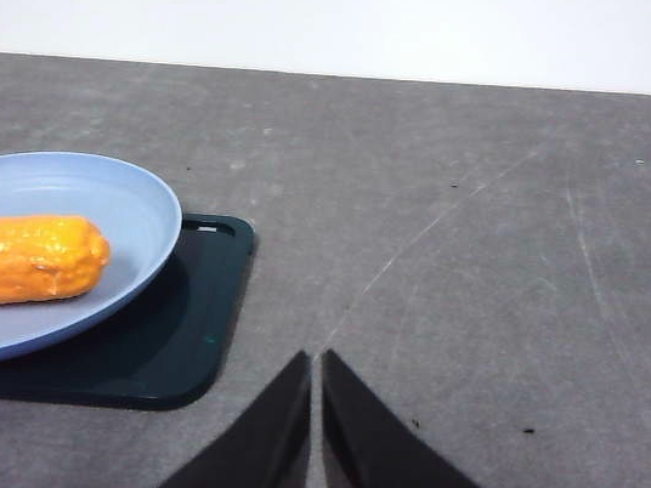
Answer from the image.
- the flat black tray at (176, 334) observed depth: 0.295 m.
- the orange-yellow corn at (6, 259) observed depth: 0.276 m.
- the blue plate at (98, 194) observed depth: 0.386 m.
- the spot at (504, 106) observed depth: 0.650 m.
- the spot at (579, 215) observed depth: 0.439 m.
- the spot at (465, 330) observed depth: 0.318 m.
